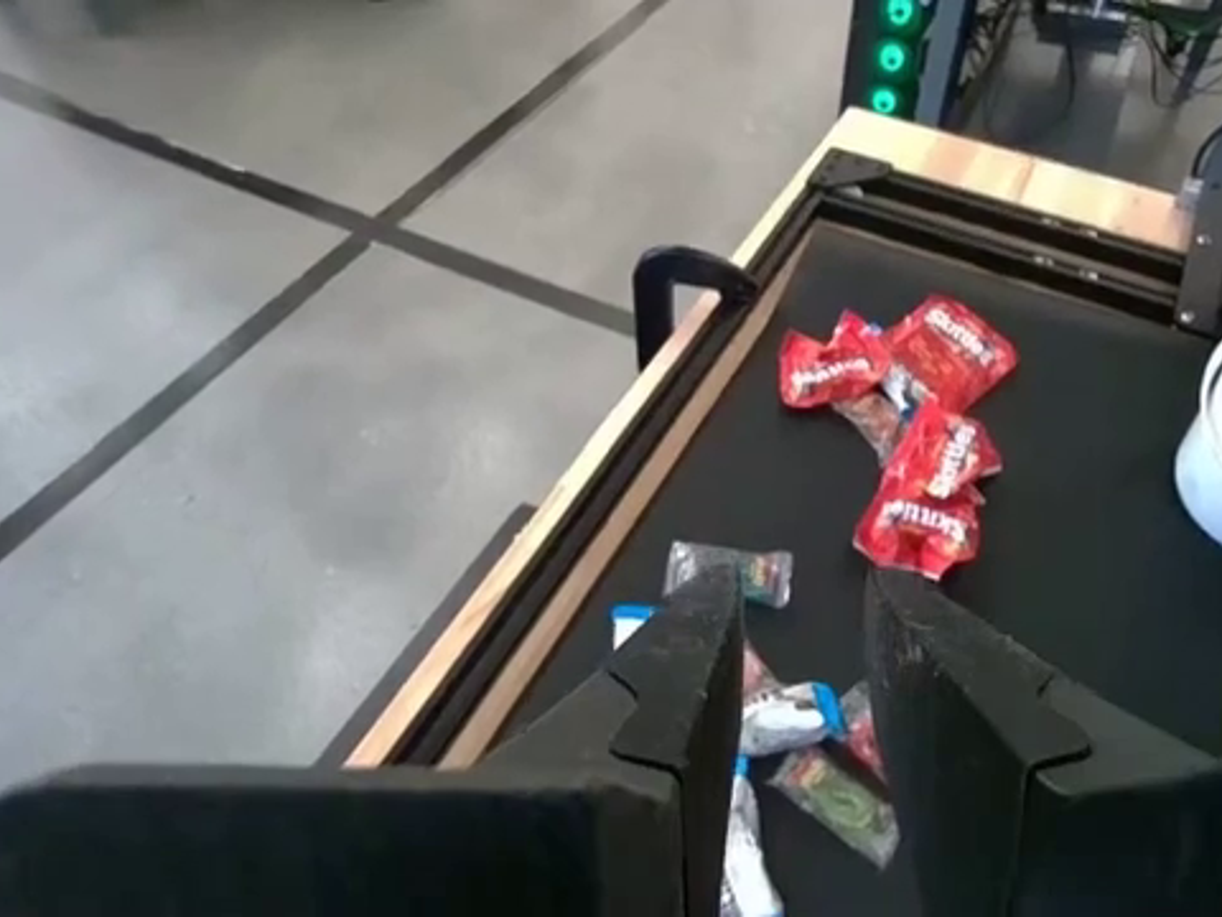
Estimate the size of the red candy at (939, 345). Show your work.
True size ≈ 8.1 cm
Opposite edges: (912, 313), (981, 394)
Size in pixels = √((981 - 912)² + (394 - 313)²) = 106 px
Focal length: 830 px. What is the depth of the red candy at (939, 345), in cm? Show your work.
Depth = focal length × true size / size in pixels = 830 × 8.1 / 106 = 63.4 cm
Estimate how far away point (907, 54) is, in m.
2.069
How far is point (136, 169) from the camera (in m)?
2.257
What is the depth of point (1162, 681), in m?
0.472
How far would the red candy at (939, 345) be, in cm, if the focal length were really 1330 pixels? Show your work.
Depth = focal length × true size / size in pixels = 1330 × 8.1 / 106 = 101.6 cm
